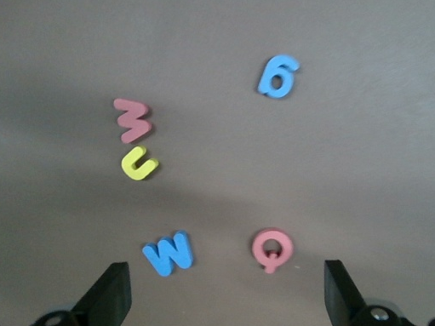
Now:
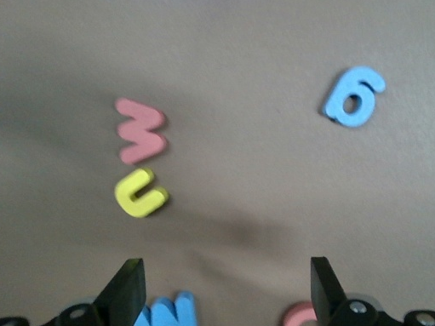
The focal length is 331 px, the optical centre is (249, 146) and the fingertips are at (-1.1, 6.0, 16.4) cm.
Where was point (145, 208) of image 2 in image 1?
[144, 174]
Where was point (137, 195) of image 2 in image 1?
[137, 165]
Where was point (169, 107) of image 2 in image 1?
[150, 101]
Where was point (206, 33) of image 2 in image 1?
[168, 45]
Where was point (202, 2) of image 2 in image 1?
[162, 24]
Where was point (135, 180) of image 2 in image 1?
[134, 154]
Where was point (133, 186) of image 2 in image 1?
[133, 159]
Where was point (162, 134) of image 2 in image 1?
[148, 120]
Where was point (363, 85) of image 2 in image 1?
[283, 68]
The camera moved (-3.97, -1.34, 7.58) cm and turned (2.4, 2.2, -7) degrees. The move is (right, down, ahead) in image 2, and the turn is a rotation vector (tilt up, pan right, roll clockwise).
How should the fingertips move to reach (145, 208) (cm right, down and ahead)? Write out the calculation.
Same point in image 1: (144, 174)
Lens distortion: small
Without the rotation = (144, 174) rotated by (-2.4, -2.2, 7) degrees = (126, 174)
Disparity in y = 174 - 208 = -34 px
Pixels from centre = 174 - 146 = 28 px
Depth = (focal length × move down - pixels from centre × move ahead) / disparity = (331 × (-1.34) - 28 × 7.58) / (-34) = (-443.54 - 212.24) / (-34) = -655.78 / (-34) = 19.3 cm
Right of the camera = (x - centre x) × depth / focal length = (145 - 249) × 19.3 / 331 = -6.1 cm
Down from the camera = (y - centre y) × depth / focal length = (208 - 146) × 19.3 / 331 = 3.6 cm
Offset = (right, down, depth) - fingertips = (-6.1, 3.6, 19.3) - (-1.1, 6.0, 16.4) = (-5.0, -2.4, 2.9) cm
Is that point where the fingertips would close? no
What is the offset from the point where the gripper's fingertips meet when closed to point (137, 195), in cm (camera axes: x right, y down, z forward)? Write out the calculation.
Same point in image 1: (137, 165)
Lens distortion: small
Without the rotation = (137, 165) rotated by (-2.4, -2.2, 7) degrees = (120, 164)
Disparity in y = 164 - 195 = -31 px
Pixels from centre = 164 - 146 = 18 px
Depth = (focal length × move down - pixels from centre × move ahead) / disparity = (331 × (-1.34) - 18 × 7.58) / (-31) = (-443.54 - 136.44) / (-31) = -579.98 / (-31) = 18.7 cm
Right of the camera = (x - centre x) × depth / focal length = (137 - 249) × 18.7 / 331 = -6.3 cm
Down from the camera = (y - centre y) × depth / focal length = (195 - 146) × 18.7 / 331 = 2.8 cm
Offset = (right, down, depth) - fingertips = (-6.3, 2.8, 18.7) - (-1.1, 6.0, 16.4) = (-5.2, -3.2, 2.3) cm
Is that point where the fingertips would close? no
